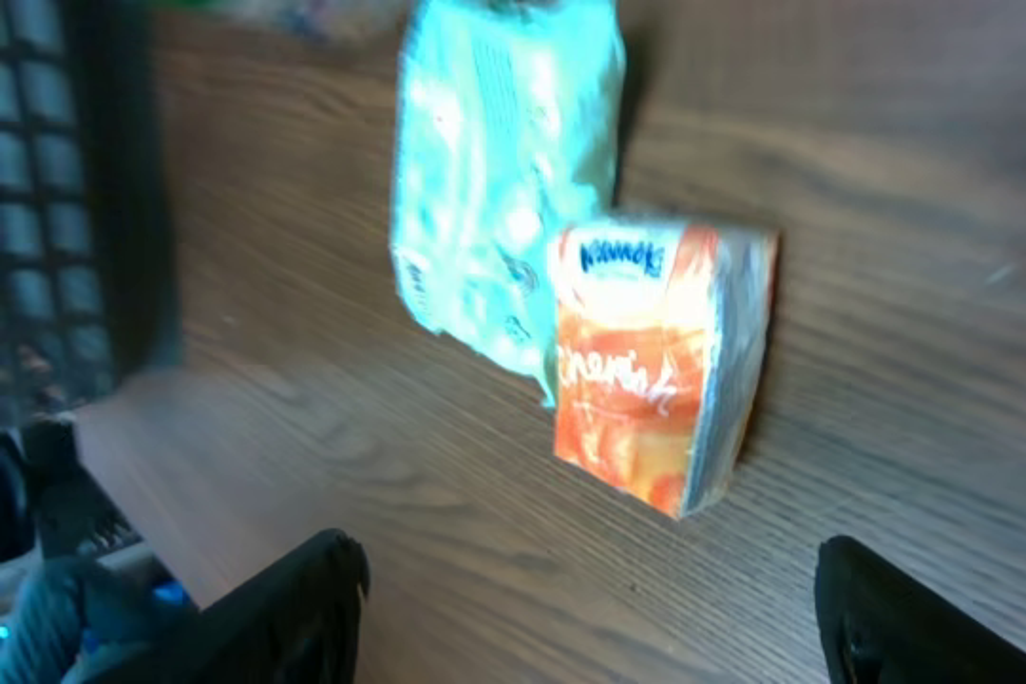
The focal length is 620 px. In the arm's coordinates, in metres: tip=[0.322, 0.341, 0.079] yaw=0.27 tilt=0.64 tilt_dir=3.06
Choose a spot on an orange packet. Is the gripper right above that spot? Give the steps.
Orange packet: pixel (660, 278)
Going straight down, the gripper lands at: (794, 411)
Offset right in the image ≈ -0.025 m
Offset up in the image ≈ 0.037 m
Image right, in the arm's axes = (cos(yaw), sin(yaw)) = (cos(0.27), sin(0.27)) = (0.964, 0.267)
Image up, in the arm's axes = (-sin(yaw), cos(yaw)) = (-0.267, 0.964)
Move = offset right * image right + offset up * image up = -0.025 * (0.964, 0.267) + 0.037 * (-0.267, 0.964) = (-0.034, 0.029) m
Goal = tip + move = (0.322, 0.341) + (-0.034, 0.029) = (0.288, 0.370) m
Distance to move = sqrt((-0.034)^2 + 0.029^2) = 0.045 m
Lined up (within 0.02 m)? 0.045 >= 0.02, so no
